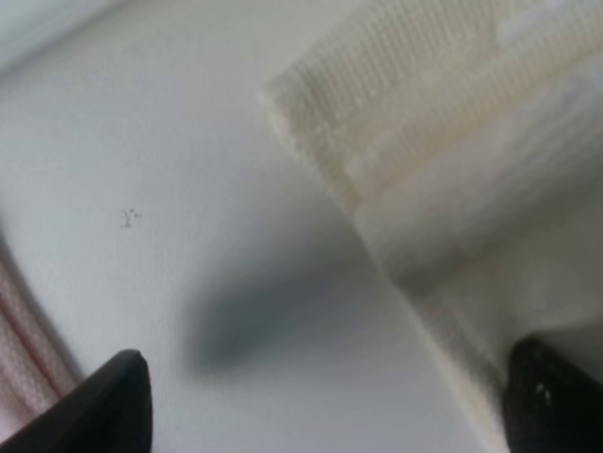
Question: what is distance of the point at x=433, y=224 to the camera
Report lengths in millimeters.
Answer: 115 millimeters.

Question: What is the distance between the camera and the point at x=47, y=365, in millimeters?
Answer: 135 millimeters.

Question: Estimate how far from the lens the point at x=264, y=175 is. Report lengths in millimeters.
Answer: 118 millimeters.

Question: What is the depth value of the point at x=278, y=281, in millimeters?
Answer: 125 millimeters.

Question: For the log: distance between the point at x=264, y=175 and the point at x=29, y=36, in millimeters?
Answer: 54 millimeters.

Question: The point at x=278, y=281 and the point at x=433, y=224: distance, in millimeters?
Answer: 35 millimeters.

